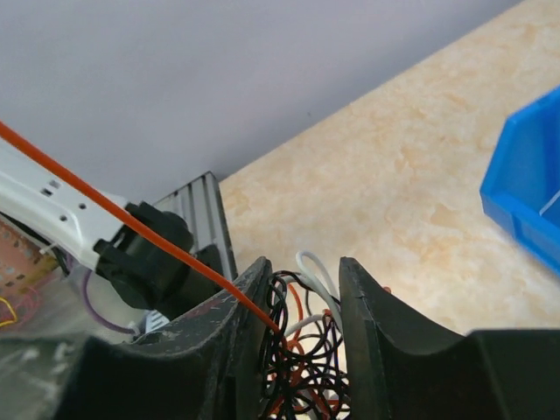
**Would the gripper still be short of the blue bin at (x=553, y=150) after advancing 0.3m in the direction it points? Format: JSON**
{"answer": false}

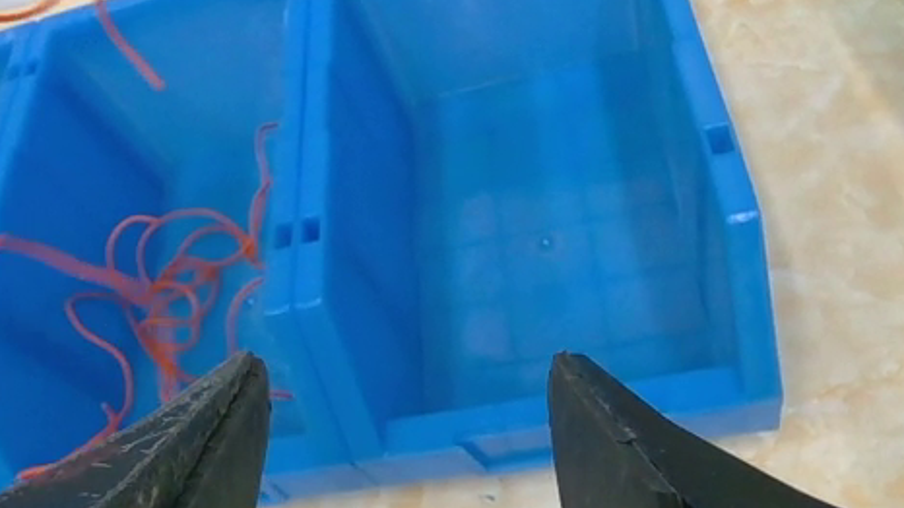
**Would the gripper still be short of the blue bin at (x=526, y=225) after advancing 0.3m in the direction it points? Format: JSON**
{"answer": false}

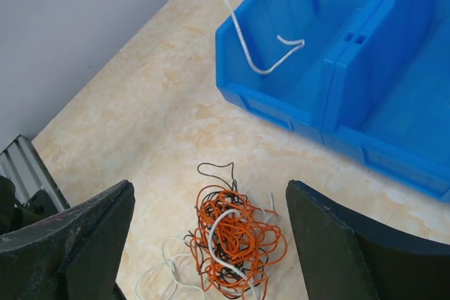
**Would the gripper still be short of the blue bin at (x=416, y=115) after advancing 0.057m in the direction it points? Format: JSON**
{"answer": true}

